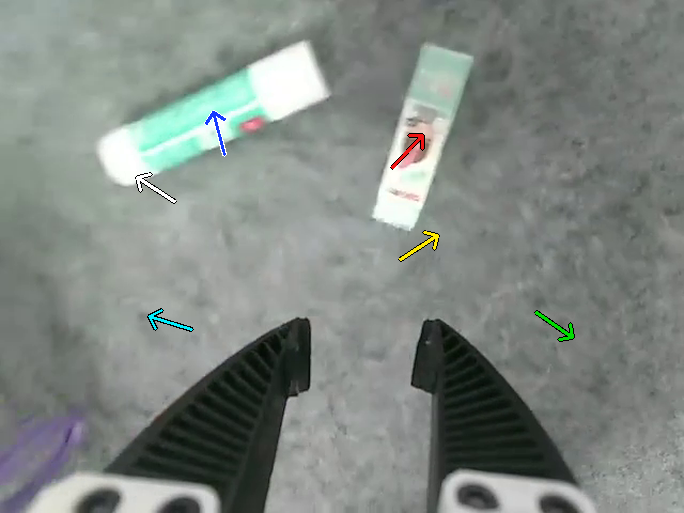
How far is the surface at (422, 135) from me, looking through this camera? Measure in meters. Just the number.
0.168
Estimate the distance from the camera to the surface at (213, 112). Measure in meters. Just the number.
0.172
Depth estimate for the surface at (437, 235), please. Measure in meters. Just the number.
0.191
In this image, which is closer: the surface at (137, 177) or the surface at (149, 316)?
surface at (137, 177)
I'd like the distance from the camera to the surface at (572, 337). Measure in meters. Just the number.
0.197
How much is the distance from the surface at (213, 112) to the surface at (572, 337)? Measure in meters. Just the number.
0.164
